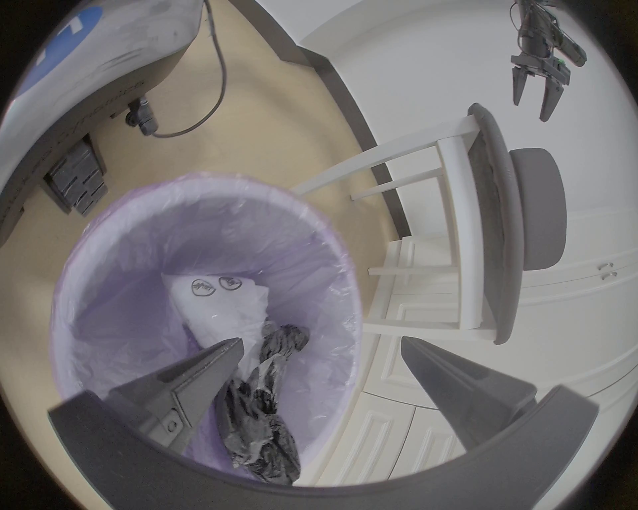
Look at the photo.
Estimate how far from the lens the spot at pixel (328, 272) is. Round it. 0.17 meters
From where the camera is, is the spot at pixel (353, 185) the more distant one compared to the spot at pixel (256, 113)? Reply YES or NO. YES
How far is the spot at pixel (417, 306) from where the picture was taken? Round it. 0.59 meters
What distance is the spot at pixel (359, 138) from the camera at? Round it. 0.82 meters
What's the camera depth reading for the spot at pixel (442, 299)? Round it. 0.54 meters
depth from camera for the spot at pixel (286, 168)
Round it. 0.44 meters
